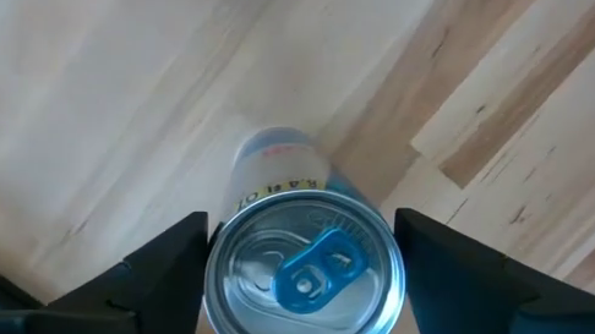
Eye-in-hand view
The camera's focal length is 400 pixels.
Question: What depth does the camera see the upright blue can at pixel 301,280 at? Roughly is fine. Answer in a sentence.
Answer: The upright blue can at pixel 301,280 sits about 10 centimetres away.

Question: What depth does the camera see the spot at 66,21 at? Roughly is fine. Answer in a sentence.
Answer: The spot at 66,21 sits about 20 centimetres away.

Question: What depth does the camera see the spot at 344,202 at? Roughly is fine. Answer in a sentence.
Answer: The spot at 344,202 sits about 10 centimetres away.

